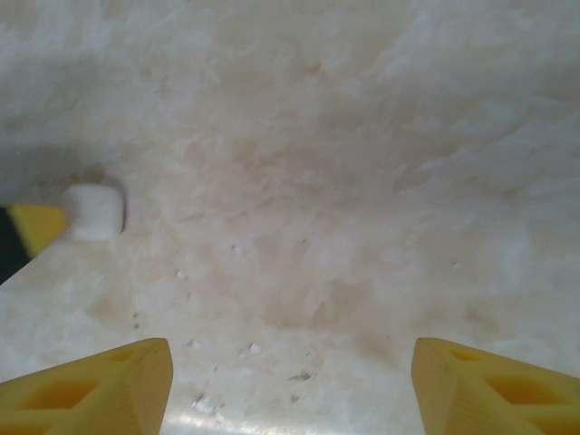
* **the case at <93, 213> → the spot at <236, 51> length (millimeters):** 178
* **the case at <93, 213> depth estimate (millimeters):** 287
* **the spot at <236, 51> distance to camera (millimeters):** 298
